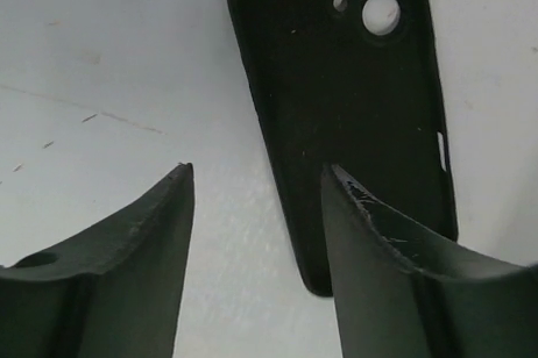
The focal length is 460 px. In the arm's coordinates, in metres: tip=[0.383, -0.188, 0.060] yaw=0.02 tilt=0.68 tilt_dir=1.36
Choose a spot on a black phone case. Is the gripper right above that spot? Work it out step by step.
Black phone case: at (347, 97)
Spot straight below the gripper: (235, 141)
Offset right in the image ≈ 0.046 m
Offset up in the image ≈ 0.017 m
Image right, in the arm's axes = (cos(yaw), sin(yaw)) = (cos(0.02), sin(0.02)) = (1.000, 0.020)
Image up, in the arm's axes = (-sin(yaw), cos(yaw)) = (-0.020, 1.000)
Move = offset right × image right + offset up × image up = 0.046 × (1.000, 0.020) + 0.017 × (-0.020, 1.000) = (0.046, 0.018) m
Goal = tip + move = (0.383, -0.188) + (0.046, 0.018) = (0.429, -0.170) m
Distance to move = √(0.046² + 0.018²) = 0.049 m
Lined up (within 0.02 m)? 0.049 ≥ 0.02, so no
